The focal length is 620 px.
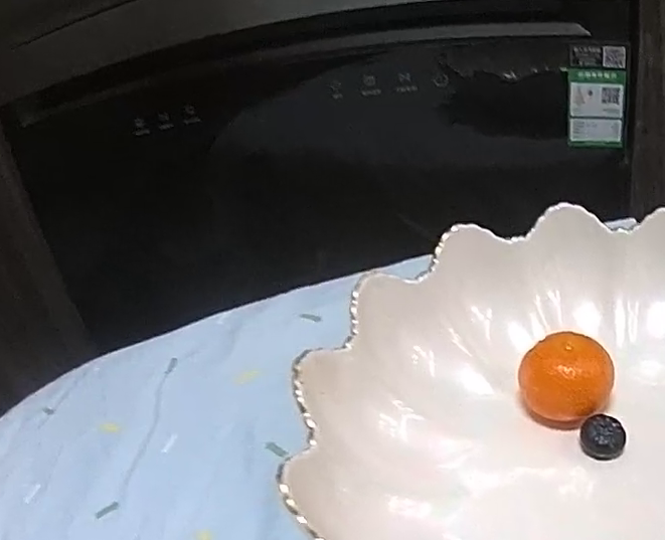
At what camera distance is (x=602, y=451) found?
250mm

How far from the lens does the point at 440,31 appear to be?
44.7 centimetres

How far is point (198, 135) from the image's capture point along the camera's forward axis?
544 mm

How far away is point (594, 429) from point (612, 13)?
0.319 meters

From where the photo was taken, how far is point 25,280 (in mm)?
660

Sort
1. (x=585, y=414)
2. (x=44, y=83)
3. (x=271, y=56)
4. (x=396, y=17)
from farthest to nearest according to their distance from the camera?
(x=44, y=83)
(x=271, y=56)
(x=396, y=17)
(x=585, y=414)

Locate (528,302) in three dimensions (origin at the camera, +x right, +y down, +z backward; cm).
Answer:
(10.5, 1.6, -32.0)

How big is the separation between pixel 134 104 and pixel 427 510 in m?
0.450

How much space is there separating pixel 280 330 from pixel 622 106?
0.307m

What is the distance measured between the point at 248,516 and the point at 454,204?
333mm

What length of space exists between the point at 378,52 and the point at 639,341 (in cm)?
29.9

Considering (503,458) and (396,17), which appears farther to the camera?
(396,17)

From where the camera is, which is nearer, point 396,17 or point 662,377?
point 662,377

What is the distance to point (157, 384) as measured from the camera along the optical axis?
1.258 ft

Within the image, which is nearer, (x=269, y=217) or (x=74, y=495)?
(x=74, y=495)

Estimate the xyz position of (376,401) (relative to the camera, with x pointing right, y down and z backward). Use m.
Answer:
(0.020, 0.060, -0.277)

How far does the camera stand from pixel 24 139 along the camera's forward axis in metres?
0.583

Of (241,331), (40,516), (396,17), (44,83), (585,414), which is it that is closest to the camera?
(585,414)

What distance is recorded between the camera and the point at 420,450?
10.79 inches

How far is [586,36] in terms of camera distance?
41.7 cm

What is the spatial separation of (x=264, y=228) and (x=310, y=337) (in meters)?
0.222

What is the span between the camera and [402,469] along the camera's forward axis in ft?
0.861

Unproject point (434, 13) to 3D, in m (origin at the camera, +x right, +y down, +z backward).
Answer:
(0.066, -0.198, -0.440)
